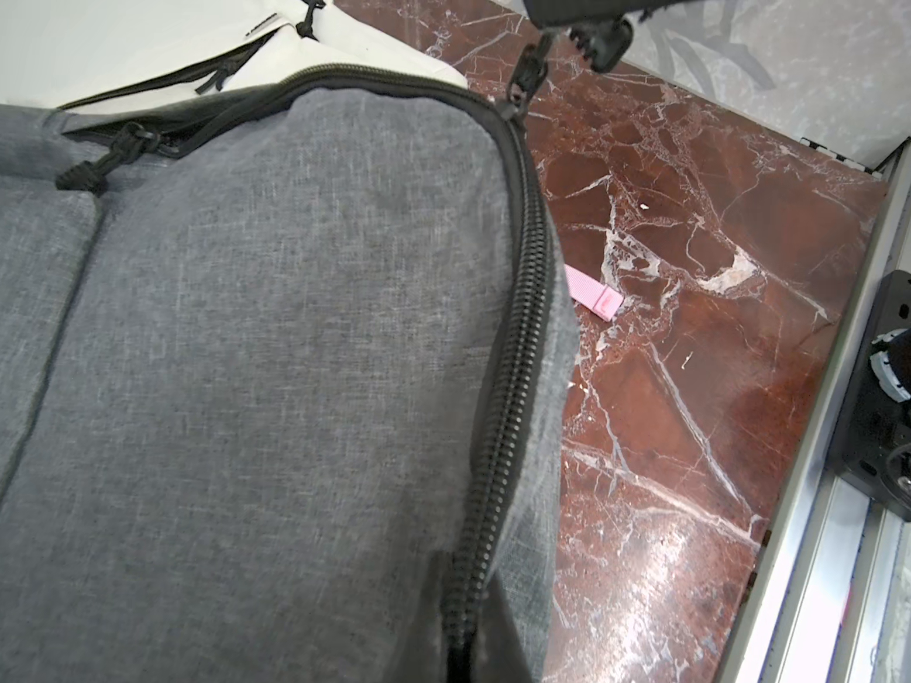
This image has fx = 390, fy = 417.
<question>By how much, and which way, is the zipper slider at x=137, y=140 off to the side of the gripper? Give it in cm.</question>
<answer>Roughly 15.1 centimeters left for the zipper slider at x=137, y=140.</answer>
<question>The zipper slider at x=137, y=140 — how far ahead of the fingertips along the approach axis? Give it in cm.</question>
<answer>14.4 centimeters more.</answer>
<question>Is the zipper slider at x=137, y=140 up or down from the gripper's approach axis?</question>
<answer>To aim directly at the zipper slider at x=137, y=140, the end effector must shift, in its own frame, up.</answer>
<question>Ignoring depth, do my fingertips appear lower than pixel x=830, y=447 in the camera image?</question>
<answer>Yes.</answer>
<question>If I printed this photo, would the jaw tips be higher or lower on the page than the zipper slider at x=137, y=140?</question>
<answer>The jaw tips are lower in the photo.</answer>
